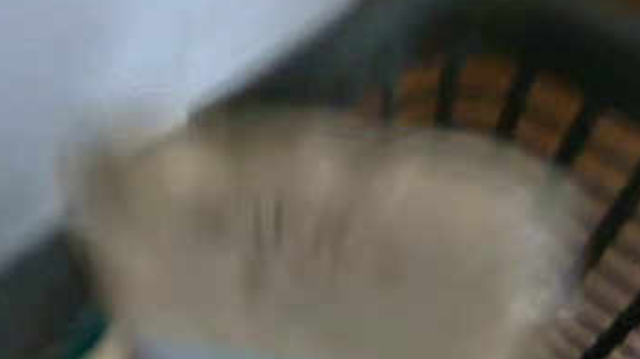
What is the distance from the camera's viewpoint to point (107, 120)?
1.549 feet

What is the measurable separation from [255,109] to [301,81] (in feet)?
0.08

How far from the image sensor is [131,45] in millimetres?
460

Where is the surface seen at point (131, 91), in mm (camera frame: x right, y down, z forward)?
(-152, -71, 481)

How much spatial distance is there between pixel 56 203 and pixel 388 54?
1.006 feet

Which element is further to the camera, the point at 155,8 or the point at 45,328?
the point at 155,8

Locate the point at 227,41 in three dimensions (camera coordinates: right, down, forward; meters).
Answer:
(-0.087, -0.128, 0.566)

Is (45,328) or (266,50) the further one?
(266,50)

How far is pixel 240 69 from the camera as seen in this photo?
0.60 meters

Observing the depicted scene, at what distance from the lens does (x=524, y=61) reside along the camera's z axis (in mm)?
279

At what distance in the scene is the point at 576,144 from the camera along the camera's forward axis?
0.917ft

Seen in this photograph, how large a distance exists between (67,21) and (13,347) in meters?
0.26

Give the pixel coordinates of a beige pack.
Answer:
(327, 297)

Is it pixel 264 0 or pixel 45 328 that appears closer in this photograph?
pixel 45 328

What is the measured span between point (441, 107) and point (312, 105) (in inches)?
3.35

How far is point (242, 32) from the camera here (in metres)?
0.58

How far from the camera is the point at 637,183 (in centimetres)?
26.9

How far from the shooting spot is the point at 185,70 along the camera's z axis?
530 millimetres
